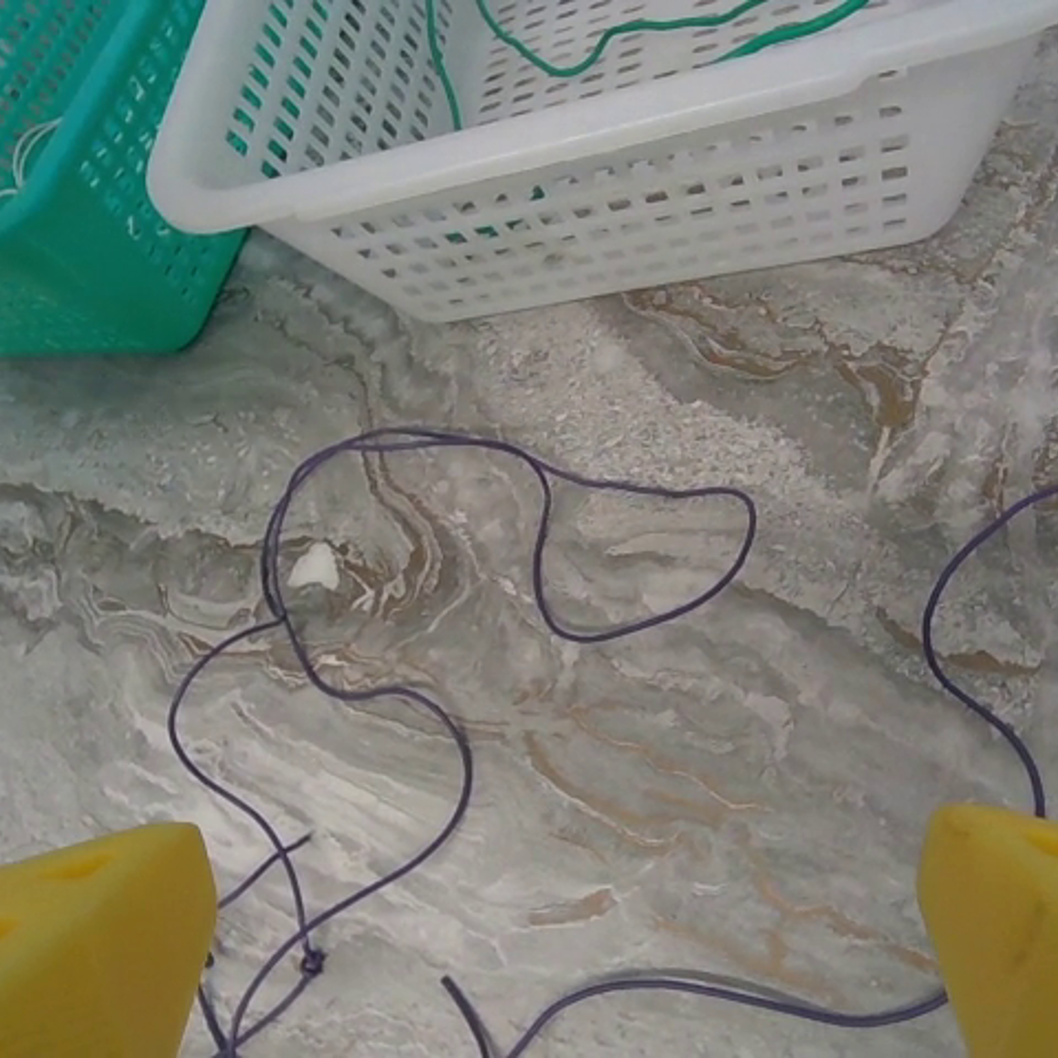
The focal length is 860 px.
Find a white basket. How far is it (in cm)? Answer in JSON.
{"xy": [662, 166], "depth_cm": 22.3}
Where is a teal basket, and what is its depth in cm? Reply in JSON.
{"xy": [5, 230], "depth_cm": 27.5}
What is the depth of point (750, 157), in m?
0.22
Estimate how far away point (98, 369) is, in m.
0.41
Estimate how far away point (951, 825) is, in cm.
8.7
